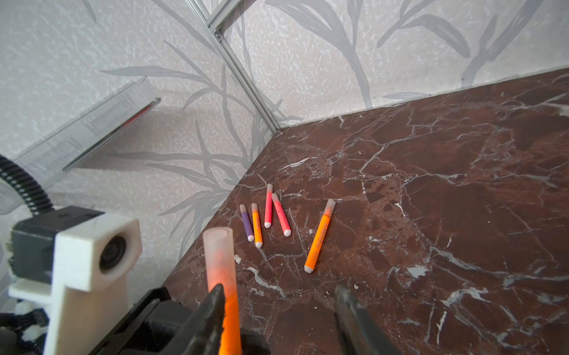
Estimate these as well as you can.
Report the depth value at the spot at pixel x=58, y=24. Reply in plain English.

From the viewpoint of this photo, the spot at pixel x=58, y=24 is 17.7 inches away.

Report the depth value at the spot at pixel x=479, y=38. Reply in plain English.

From the viewpoint of this photo, the spot at pixel x=479, y=38 is 14.4 inches away.

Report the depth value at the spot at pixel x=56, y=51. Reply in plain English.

From the viewpoint of this photo, the spot at pixel x=56, y=51 is 17.6 inches away.

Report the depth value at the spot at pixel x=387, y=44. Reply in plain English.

From the viewpoint of this photo, the spot at pixel x=387, y=44 is 17.6 inches away.

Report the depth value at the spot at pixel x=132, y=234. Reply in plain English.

From the viewpoint of this photo, the spot at pixel x=132, y=234 is 4.7 inches away.

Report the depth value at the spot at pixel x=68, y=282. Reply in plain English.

From the viewpoint of this photo, the spot at pixel x=68, y=282 is 3.8 inches away.

